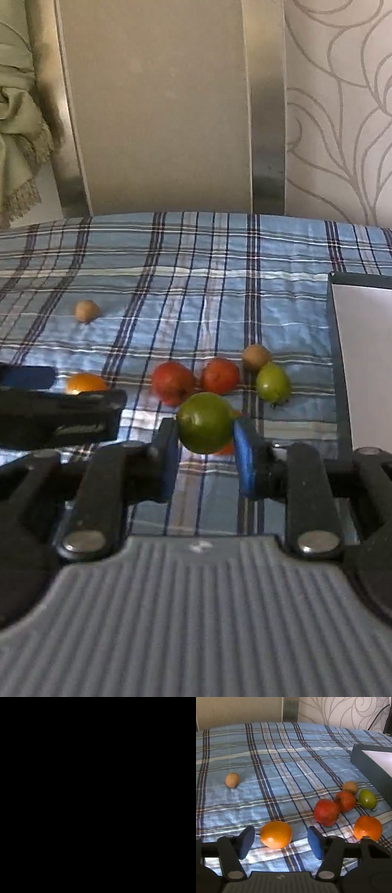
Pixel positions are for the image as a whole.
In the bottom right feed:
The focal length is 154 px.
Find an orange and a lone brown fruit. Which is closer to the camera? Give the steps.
Orange: pixel (276, 834), depth ≈ 15.4 cm
Lone brown fruit: pixel (232, 780), depth ≈ 22.6 cm
Compare the depths: 15.4 < 22.6
Closer to the camera: orange
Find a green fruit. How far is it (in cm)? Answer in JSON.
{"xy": [367, 798], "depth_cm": 20.3}
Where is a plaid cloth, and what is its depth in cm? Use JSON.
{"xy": [200, 798], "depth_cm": 21.3}
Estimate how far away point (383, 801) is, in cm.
22.7
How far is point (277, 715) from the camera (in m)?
0.462
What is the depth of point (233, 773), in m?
0.230
